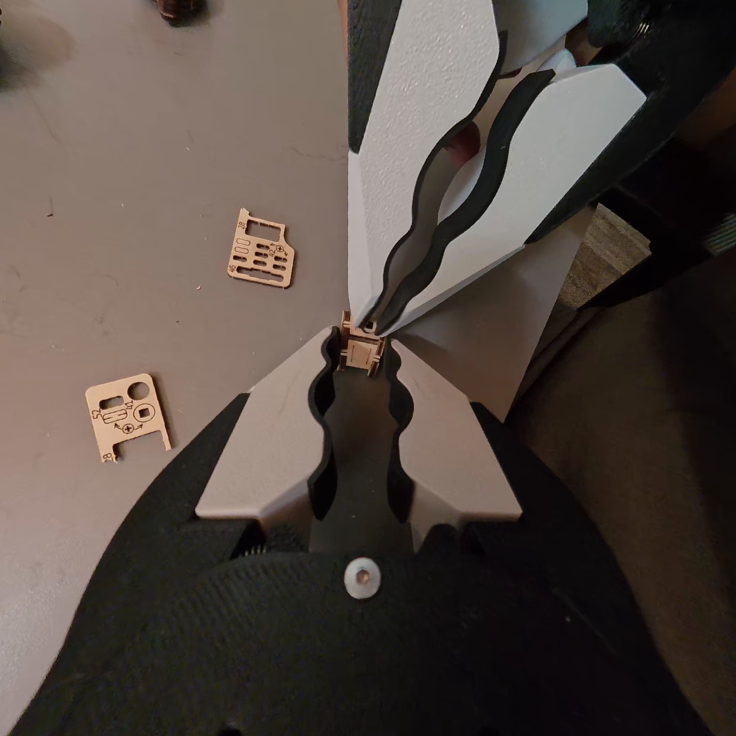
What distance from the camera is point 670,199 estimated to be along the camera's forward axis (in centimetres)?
22.1

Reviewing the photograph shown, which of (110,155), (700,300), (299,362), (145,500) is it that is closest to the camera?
(145,500)

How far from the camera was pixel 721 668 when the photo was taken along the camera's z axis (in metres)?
0.109

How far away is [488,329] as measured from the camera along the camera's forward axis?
0.598 ft

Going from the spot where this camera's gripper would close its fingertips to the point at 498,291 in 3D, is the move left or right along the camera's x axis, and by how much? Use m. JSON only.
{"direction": "right", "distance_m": 0.081}

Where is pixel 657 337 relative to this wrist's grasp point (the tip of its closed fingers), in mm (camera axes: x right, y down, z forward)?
(182, -5, 42)

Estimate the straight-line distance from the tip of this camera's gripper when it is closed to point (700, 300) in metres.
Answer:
0.204

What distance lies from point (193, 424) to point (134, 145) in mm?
136

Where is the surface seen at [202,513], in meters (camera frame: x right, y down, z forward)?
(-0.034, 0.030, 0.064)

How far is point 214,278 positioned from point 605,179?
0.490ft

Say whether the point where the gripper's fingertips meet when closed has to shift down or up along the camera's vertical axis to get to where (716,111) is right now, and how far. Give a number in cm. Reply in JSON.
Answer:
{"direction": "up", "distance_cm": 14.2}

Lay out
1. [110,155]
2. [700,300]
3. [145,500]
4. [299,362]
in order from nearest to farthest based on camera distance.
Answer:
1. [145,500]
2. [299,362]
3. [110,155]
4. [700,300]

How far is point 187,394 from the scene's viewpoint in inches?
5.07

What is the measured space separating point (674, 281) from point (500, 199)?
0.698 feet

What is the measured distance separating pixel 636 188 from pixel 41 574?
375 mm

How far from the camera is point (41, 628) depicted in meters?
0.100

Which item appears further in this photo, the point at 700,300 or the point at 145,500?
the point at 700,300

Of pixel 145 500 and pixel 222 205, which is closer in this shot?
pixel 145 500

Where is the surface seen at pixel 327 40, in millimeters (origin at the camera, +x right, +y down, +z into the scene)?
(-26, -210, 198)

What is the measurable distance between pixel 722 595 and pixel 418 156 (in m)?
0.191

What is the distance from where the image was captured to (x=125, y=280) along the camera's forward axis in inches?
5.18

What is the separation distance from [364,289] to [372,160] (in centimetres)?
4.0

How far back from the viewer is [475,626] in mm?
45

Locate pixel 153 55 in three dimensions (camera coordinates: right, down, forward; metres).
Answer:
(-0.111, -0.162, 0.160)

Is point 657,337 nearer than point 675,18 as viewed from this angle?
No

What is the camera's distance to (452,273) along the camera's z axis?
0.107m

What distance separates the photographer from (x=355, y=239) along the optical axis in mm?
103
